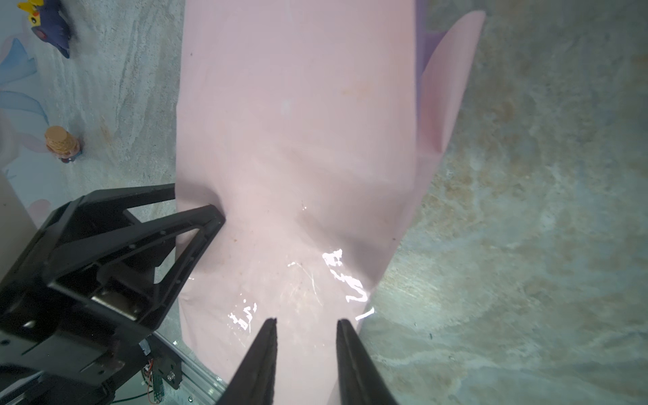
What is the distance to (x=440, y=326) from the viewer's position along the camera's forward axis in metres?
0.174

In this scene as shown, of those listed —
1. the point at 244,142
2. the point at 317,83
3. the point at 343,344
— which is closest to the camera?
the point at 343,344

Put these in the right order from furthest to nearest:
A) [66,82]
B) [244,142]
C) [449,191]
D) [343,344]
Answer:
[66,82] → [449,191] → [244,142] → [343,344]

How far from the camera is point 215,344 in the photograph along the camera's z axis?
7.32 inches

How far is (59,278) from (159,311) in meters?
0.052

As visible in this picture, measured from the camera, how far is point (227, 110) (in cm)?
12.5

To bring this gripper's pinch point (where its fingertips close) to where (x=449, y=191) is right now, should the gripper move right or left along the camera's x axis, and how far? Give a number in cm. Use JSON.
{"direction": "right", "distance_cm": 9.6}

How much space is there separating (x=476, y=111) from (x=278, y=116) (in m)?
0.118

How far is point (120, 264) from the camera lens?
129 mm

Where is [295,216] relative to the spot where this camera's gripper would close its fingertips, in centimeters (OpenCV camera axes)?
(-0.6, -4.3, 3.1)

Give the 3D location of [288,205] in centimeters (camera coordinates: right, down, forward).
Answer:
(-1.1, 0.1, 12.5)

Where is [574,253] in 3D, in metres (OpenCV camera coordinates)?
(0.154, 0.028, 0.130)

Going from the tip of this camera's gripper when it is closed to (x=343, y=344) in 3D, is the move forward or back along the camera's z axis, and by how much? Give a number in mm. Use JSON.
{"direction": "back", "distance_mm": 18}

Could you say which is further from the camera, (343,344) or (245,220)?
(245,220)

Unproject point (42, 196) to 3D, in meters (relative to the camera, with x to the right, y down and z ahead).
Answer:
(-0.559, -0.011, 0.478)

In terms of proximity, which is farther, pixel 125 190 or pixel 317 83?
pixel 125 190

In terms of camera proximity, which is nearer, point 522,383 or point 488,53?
point 488,53

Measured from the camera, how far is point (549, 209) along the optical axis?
131 millimetres

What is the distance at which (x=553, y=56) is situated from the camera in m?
0.116

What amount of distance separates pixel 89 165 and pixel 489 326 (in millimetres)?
557

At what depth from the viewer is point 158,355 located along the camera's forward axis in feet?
1.317

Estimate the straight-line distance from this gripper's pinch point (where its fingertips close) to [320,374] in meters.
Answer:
0.076

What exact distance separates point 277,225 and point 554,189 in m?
0.158

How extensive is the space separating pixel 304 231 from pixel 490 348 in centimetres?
16.0

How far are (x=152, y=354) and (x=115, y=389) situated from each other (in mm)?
61

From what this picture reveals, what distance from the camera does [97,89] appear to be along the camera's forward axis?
31.5 cm

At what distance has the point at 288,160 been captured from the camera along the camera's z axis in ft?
0.381
